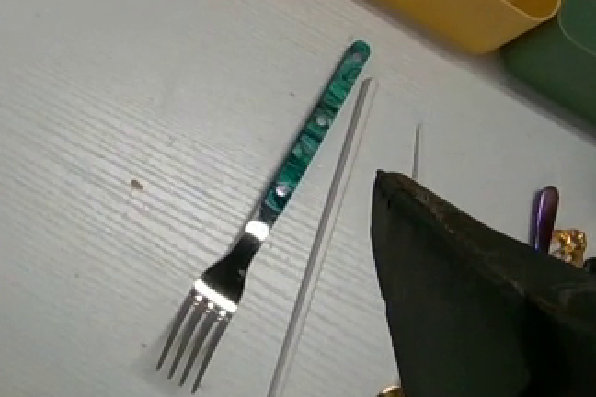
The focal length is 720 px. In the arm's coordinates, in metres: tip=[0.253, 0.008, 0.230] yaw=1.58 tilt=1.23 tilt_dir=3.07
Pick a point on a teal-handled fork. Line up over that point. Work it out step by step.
Teal-handled fork: pixel (267, 217)
Spot straight below the gripper: (83, 284)
Error right in the picture ≈ 0.092 m
Error up in the picture ≈ 0.035 m
Picture right, in the arm's axes = (cos(yaw), sin(yaw)) = (cos(1.58), sin(1.58)) = (-0.009, 1.000)
Picture up, in the arm's axes = (-sin(yaw), cos(yaw)) = (-1.000, -0.009)
Move = error right · picture right + error up · picture up = 0.092 · (-0.009, 1.000) + 0.035 · (-1.000, -0.009) = (-0.036, 0.092) m
New position = tip + move = (0.253, 0.008) + (-0.036, 0.092) = (0.217, 0.100) m
Distance to move = √((-0.036)² + 0.092²) = 0.099 m
Lined up to begin with (within 0.02 m)? 0.099 ≥ 0.02, so no
